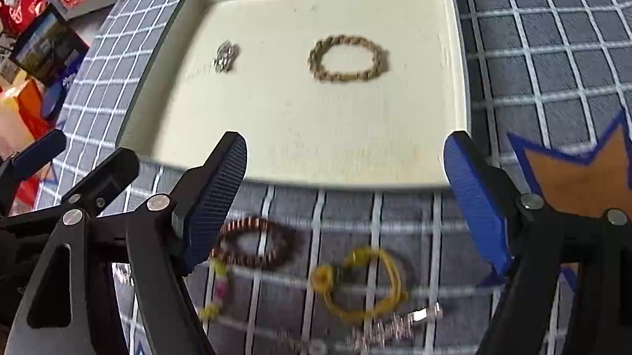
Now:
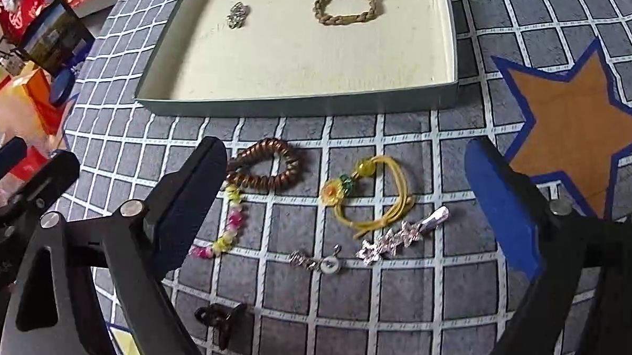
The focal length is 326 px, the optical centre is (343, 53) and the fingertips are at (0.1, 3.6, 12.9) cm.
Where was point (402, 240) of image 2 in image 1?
[392, 334]
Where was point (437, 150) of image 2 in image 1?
[437, 243]
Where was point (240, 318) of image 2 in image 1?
out of view
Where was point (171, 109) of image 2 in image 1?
[154, 158]
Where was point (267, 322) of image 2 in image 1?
out of view
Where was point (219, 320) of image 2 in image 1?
out of view
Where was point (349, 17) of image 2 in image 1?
[348, 73]
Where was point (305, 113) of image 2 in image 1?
[296, 185]
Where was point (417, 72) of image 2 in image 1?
[423, 152]
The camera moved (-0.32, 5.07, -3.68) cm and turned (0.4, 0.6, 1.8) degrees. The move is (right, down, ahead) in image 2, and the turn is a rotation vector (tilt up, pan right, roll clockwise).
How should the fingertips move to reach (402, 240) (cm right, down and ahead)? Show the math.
Match in image 1: (392, 334)
Lens distortion: too large to triangulate
Depth: about 17.5 cm
Right of the camera: about 3.6 cm
Down from the camera: about 11.5 cm
Offset = (right, down, depth) - fingertips = (3.6, 11.5, 17.5) - (0.1, 3.6, 12.9) = (3.5, 7.9, 4.6) cm
Would the fingertips close on that exact spot? no
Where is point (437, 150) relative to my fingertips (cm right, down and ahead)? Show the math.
Match in image 1: (437, 243)
Lens distortion: too large to triangulate
Depth: about 20.5 cm
Right of the camera: about 6.3 cm
Down from the camera: about 6.5 cm
Offset = (right, down, depth) - fingertips = (6.3, 6.5, 20.5) - (0.1, 3.6, 12.9) = (6.2, 2.9, 7.6) cm
Would the fingertips close on that exact spot? no
